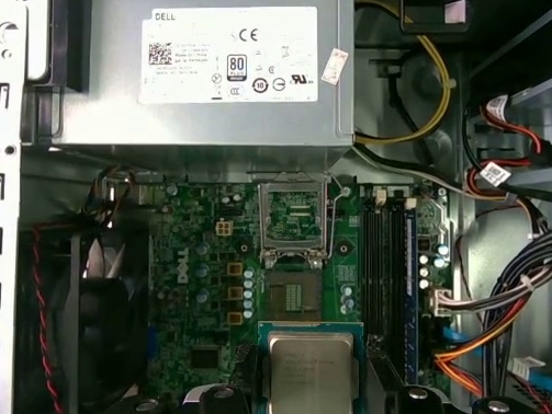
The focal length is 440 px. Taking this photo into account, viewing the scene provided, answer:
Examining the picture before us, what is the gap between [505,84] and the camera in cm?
27.5

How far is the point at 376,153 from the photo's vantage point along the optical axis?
13.30 inches

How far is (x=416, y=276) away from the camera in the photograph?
11.67 inches

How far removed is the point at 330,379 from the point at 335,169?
20.8cm

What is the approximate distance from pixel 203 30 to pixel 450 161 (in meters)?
0.228

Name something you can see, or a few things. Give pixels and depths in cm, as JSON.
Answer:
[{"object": "small flat square silver cpu", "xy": [312, 379], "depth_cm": 15.7}, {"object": "green motherboard", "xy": [210, 297], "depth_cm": 33.3}]

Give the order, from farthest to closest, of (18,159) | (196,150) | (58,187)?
(58,187) > (196,150) > (18,159)

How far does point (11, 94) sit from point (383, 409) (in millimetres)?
183

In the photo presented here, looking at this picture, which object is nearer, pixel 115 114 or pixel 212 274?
pixel 115 114

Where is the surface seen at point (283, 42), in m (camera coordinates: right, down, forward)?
(0.003, -0.073, 0.190)

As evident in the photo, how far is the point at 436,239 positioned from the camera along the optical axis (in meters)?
0.326

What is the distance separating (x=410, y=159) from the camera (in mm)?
338

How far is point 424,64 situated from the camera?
1.113 ft

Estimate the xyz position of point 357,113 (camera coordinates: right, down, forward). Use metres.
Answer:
(0.064, -0.074, 0.341)

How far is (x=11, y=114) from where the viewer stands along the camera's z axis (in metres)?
0.179

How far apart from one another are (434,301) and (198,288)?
173 millimetres

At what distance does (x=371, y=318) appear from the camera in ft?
1.067

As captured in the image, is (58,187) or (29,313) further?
(58,187)
